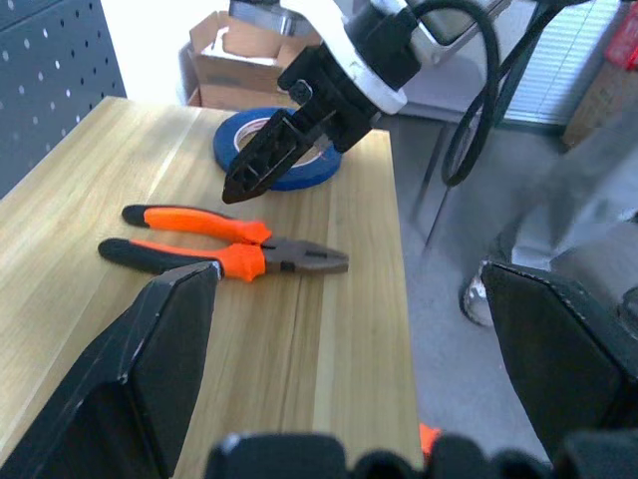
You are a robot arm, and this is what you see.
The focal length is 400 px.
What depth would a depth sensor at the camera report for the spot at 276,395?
0.196 metres
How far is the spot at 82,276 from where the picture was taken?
0.237 metres
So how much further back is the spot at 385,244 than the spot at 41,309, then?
0.060 metres
